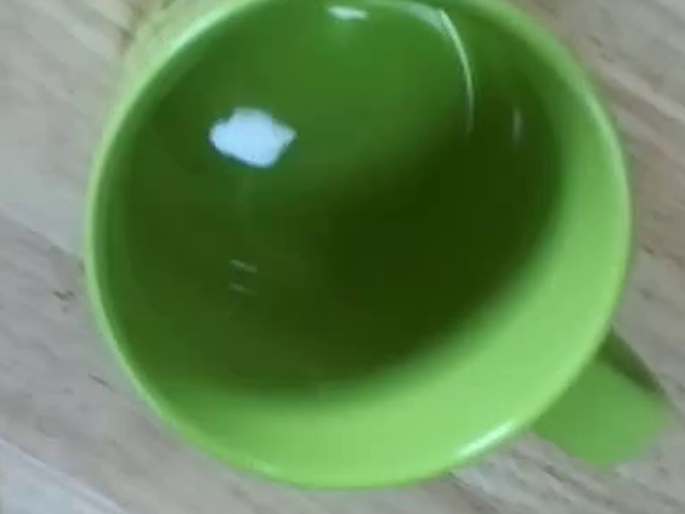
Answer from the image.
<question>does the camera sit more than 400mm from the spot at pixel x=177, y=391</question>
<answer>Nope.</answer>
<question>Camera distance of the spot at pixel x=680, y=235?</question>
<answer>315mm.</answer>
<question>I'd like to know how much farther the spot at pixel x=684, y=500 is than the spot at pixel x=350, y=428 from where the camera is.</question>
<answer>108mm.</answer>
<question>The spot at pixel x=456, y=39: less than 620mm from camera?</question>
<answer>Yep.</answer>
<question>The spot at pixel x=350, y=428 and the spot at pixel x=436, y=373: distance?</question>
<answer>21mm.</answer>
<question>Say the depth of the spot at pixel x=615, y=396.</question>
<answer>240mm.</answer>
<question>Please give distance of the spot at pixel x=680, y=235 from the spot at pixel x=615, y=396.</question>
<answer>85mm.</answer>
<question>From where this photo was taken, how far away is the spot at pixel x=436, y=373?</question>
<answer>243mm.</answer>
